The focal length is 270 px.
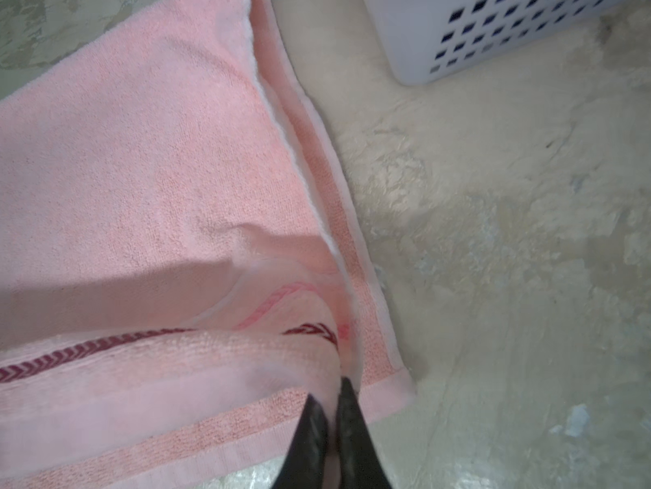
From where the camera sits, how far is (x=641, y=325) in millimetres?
137

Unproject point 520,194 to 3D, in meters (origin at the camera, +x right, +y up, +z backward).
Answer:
(0.116, 0.028, -0.161)

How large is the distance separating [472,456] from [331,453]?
116mm

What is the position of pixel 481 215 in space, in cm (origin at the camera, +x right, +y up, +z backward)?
(9.4, 1.6, -16.3)

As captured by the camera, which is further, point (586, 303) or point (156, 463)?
point (156, 463)

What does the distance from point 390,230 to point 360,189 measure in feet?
0.11

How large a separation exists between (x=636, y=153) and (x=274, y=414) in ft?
0.82

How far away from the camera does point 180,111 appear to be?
0.22 meters

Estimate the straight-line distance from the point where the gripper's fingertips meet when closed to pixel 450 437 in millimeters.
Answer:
95

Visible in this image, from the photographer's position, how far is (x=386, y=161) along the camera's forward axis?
18.3cm

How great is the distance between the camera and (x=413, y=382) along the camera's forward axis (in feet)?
0.51

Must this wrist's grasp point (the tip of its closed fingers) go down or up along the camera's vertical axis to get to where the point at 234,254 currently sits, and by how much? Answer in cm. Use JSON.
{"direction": "up", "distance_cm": 4.3}

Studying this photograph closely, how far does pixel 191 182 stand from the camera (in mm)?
202

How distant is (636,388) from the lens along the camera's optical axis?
132mm

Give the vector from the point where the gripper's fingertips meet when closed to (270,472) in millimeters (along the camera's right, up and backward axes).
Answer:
(-33, -75, -67)

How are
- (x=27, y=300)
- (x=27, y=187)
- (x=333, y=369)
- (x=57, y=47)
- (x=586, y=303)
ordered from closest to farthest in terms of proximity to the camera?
(x=333, y=369)
(x=586, y=303)
(x=27, y=300)
(x=27, y=187)
(x=57, y=47)

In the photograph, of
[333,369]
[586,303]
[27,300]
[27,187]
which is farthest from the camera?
[27,187]

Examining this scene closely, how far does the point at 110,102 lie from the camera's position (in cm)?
23.5

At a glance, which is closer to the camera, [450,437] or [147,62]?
[450,437]

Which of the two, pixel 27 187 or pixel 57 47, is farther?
pixel 57 47

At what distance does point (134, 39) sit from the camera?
235 mm

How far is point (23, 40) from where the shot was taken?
299 mm

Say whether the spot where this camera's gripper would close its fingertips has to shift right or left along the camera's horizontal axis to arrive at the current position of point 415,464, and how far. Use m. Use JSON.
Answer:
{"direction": "right", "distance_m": 0.047}

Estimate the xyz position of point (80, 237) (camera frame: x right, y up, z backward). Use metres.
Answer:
(-0.190, 0.005, -0.217)

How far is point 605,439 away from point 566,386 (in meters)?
0.03

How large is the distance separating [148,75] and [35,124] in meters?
0.12

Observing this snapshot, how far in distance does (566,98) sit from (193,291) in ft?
0.87
